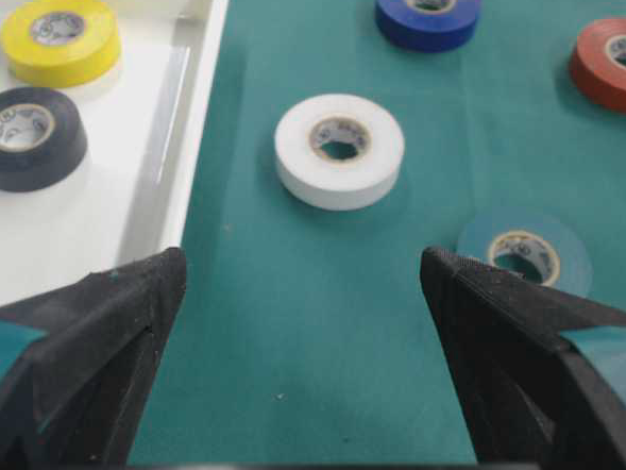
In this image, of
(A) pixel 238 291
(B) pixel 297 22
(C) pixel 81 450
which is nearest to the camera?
(C) pixel 81 450

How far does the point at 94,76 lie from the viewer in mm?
436

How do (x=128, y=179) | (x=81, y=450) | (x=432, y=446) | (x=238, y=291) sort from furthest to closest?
(x=128, y=179) → (x=238, y=291) → (x=432, y=446) → (x=81, y=450)

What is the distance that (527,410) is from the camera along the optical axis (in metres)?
0.13

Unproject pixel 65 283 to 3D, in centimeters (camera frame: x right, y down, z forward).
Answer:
(-13.2, 2.6, 35.6)

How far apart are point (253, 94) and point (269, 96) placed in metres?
0.01

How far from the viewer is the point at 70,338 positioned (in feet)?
0.34

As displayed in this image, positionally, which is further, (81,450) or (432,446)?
(432,446)

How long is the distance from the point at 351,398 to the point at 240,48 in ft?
0.84

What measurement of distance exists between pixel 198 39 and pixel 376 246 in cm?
19.0

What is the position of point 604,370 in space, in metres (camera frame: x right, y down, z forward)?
(0.039, 0.018, 0.091)

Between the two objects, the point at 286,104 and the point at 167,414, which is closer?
the point at 167,414

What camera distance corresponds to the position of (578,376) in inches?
3.55

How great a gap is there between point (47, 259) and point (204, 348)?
0.335ft

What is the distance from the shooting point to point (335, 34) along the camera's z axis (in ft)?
1.57

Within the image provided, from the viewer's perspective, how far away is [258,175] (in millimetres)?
404

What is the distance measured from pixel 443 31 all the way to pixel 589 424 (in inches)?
16.04

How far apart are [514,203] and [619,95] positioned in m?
0.11

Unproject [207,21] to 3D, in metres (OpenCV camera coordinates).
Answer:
(-0.066, -0.133, 0.421)

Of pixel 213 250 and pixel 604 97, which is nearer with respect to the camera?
pixel 213 250

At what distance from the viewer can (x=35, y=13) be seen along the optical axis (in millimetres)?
443

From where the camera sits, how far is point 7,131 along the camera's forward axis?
1.309ft

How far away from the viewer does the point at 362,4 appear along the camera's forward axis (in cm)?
49.7
